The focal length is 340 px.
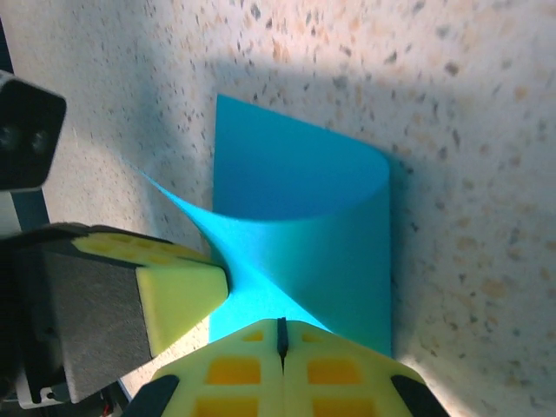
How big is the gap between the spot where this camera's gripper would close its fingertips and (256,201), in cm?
4.9

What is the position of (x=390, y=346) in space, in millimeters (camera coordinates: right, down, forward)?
(30, 36, 91)

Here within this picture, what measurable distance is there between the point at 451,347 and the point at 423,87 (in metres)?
0.060

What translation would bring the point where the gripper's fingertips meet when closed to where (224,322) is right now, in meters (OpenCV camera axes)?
(-0.027, 0.018, 0.069)

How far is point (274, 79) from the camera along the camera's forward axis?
10.4 cm

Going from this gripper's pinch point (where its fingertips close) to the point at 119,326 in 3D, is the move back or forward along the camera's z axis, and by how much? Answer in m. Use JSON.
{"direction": "forward", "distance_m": 0.030}

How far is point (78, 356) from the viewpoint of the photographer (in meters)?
0.123

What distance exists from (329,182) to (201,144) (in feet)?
0.242

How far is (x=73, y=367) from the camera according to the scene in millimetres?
124

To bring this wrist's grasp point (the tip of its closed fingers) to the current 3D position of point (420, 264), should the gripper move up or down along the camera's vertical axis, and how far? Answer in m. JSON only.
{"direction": "up", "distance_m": 0.022}

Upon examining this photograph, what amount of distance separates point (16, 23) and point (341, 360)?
0.560 m

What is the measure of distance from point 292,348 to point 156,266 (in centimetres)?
7.5

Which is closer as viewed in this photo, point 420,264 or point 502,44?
point 502,44

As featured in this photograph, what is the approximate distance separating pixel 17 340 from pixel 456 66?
0.164m

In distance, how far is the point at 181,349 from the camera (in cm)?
22.4

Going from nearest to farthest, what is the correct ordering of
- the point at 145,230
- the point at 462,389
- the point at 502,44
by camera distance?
the point at 502,44 → the point at 462,389 → the point at 145,230

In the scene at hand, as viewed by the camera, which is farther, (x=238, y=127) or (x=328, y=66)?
(x=238, y=127)

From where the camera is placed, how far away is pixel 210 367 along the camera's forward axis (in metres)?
0.068

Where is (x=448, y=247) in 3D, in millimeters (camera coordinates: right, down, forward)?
(38, 8, 75)

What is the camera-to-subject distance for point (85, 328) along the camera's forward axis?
0.122 metres

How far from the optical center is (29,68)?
0.428 metres

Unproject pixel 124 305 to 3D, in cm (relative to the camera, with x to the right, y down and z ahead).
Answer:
(-5.6, 3.4, 12.2)

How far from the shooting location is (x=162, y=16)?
0.147m

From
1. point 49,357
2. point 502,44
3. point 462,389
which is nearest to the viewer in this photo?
point 502,44

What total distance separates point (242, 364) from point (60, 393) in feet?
0.352

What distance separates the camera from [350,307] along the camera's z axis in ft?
0.289

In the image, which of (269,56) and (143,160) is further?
(143,160)
